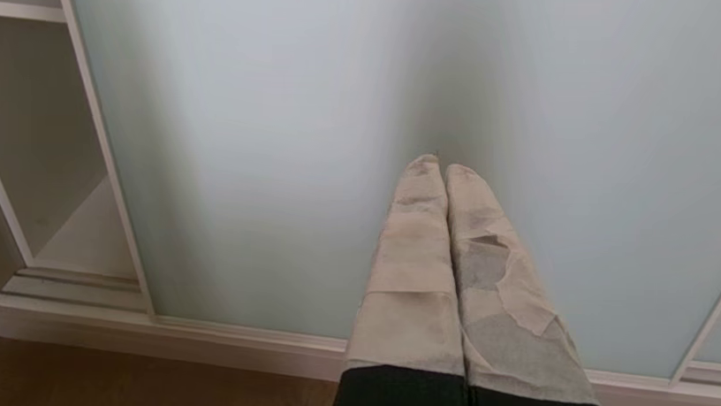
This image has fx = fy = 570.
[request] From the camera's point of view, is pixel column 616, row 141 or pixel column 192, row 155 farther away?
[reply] pixel column 192, row 155
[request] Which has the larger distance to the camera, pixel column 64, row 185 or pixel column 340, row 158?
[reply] pixel column 64, row 185
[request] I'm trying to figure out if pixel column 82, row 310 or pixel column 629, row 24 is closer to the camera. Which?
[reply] pixel column 629, row 24
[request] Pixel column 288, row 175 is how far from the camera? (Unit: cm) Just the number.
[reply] 72.6
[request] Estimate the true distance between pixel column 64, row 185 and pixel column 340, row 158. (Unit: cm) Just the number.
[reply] 67.1
